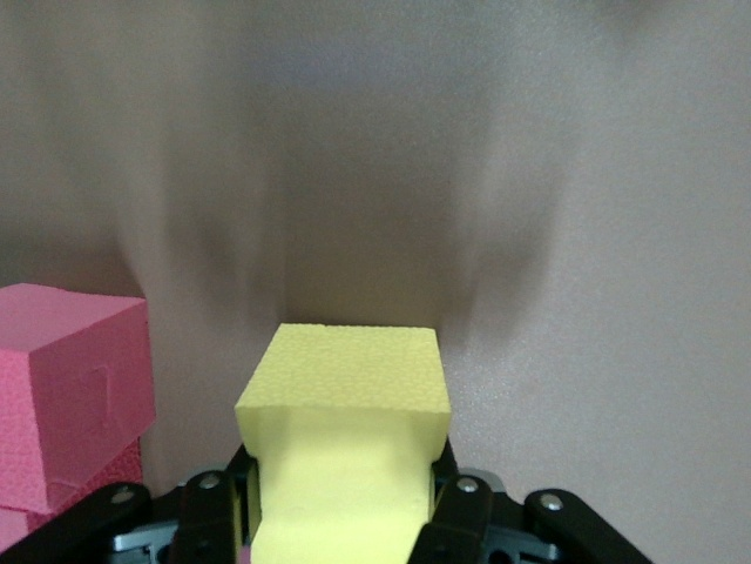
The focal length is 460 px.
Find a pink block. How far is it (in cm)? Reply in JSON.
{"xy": [76, 396], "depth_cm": 15.8}
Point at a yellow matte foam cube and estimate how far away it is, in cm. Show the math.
Position in the image: (343, 410)
Opposite edges: (245, 444), (442, 444)
Size in pixels = 442 - 245 = 197 px
Physical size: about 5.5 cm
Distance = focal length * physical size / size in pixels = 460 * 5.5 / 197 = 12.8 cm
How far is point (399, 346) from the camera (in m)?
0.161
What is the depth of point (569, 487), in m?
0.188
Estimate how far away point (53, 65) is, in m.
0.171
